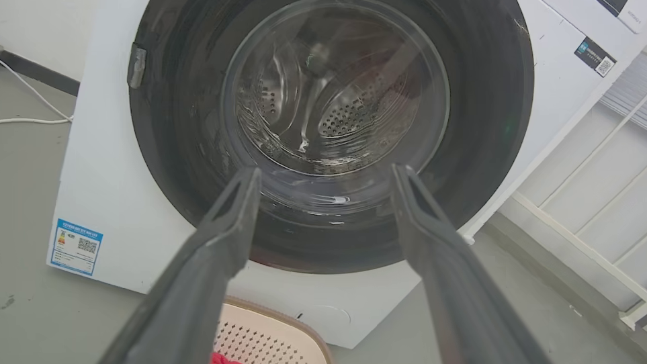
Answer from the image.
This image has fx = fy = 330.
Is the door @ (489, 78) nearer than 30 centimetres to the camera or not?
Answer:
Nope.
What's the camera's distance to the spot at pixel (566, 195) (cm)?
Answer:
175.4 centimetres.
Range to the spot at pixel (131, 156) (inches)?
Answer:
18.1 inches.
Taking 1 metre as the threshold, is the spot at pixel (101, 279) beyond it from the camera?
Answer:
Nope.
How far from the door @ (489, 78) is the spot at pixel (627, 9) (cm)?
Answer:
21.1 centimetres.
